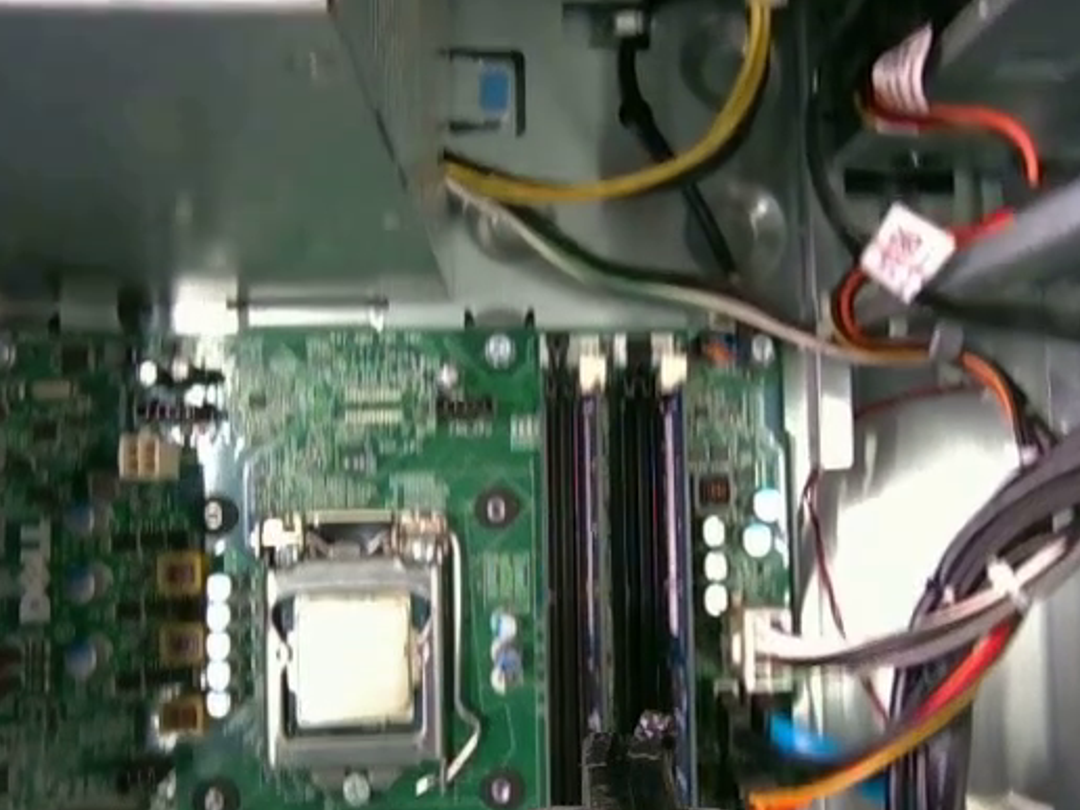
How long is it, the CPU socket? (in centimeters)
Approximately 6.6 cm
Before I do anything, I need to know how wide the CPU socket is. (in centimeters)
Approximately 4.4 cm
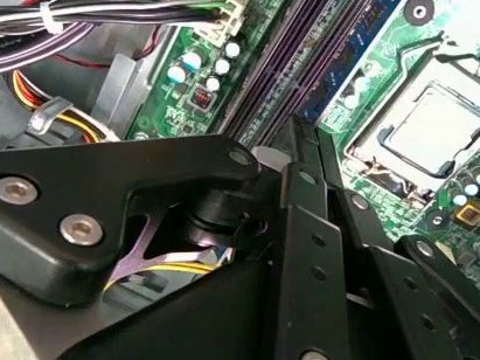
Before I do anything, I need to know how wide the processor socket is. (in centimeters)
Approximately 5.7 cm
